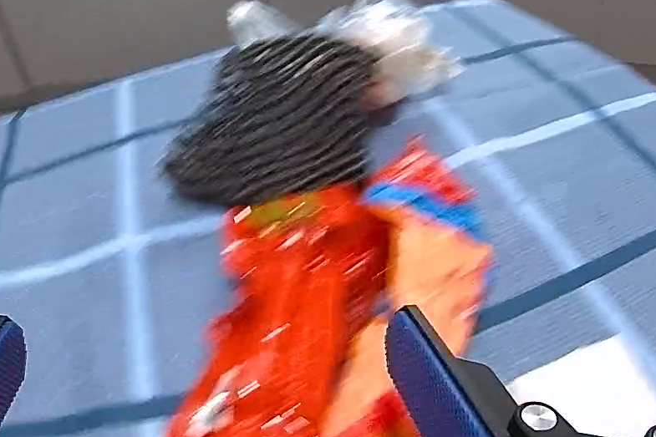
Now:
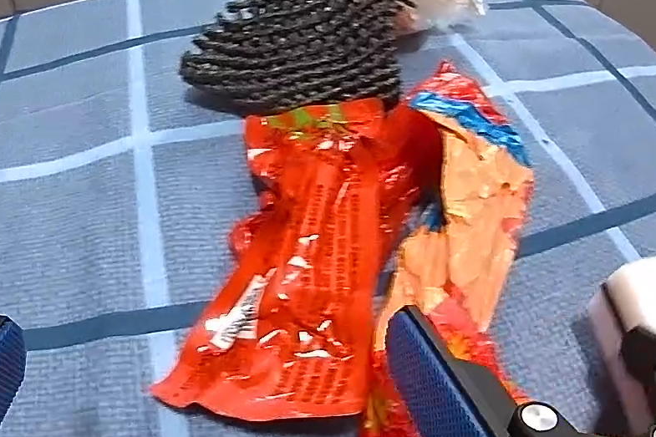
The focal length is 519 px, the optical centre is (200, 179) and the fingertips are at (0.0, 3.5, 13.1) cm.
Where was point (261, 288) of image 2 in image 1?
[237, 377]
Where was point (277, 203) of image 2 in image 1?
[252, 296]
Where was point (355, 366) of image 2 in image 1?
out of view
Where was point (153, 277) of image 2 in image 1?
[142, 371]
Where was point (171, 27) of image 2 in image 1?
[159, 121]
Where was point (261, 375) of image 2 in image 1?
out of view
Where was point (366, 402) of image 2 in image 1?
out of view
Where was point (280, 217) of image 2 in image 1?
[254, 310]
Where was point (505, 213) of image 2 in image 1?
[457, 297]
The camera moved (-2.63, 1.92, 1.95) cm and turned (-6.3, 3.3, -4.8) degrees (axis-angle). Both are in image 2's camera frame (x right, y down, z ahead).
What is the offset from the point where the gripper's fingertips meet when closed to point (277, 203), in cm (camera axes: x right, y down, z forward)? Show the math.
In image 1: (252, 296)
Lens distortion: small
With the camera's turn undone = (252, 296) rotated by (6.3, -3.3, 4.8) degrees = (214, 240)
Parallax in x = 214 - 277 = -63 px
Pixels from centre = 214 - 200 = 14 px
Depth = (focal length · move right - pixels from centre · move ahead) / parallax = (519 · (-2.63) - 14 · 1.95) / (-63) = (-1364.97 - 27.3) / (-63) = -1392.27 / (-63) = 22.1 cm
Right of the camera = (x - centre x) · depth / focal length = (277 - 200) · 22.1 / 519 = 3.3 cm
Down from the camera = (y - centre y) · depth / focal length = (203 - 179) · 22.1 / 519 = 1.0 cm
From the fingertips = (right, down, depth) - fingertips = (3.3, 1.0, 22.1) - (0.0, 3.5, 13.1) = (3.3, -2.5, 9.0) cm
Between the fingers? no
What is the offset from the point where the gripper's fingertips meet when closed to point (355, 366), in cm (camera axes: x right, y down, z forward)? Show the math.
In image 1: out of view, so can't triangulate
Estimated depth ≈ 15.3 cm
Right of the camera ≈ 5.0 cm
Down from the camera ≈ 6.0 cm
From the fingertips = (right, down, depth) - fingertips = (5.0, 6.0, 15.3) - (0.0, 3.5, 13.1) = (5.0, 2.5, 2.2) cm
Between the fingers? no
